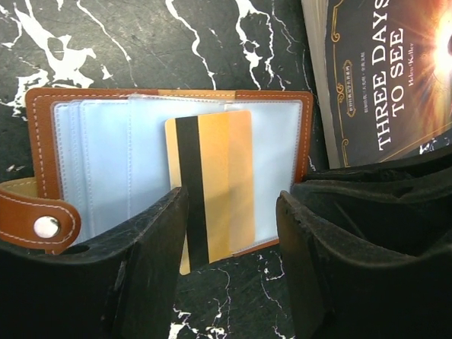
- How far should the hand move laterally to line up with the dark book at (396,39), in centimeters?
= right 11.7
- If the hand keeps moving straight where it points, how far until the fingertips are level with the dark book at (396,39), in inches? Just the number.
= 4.8
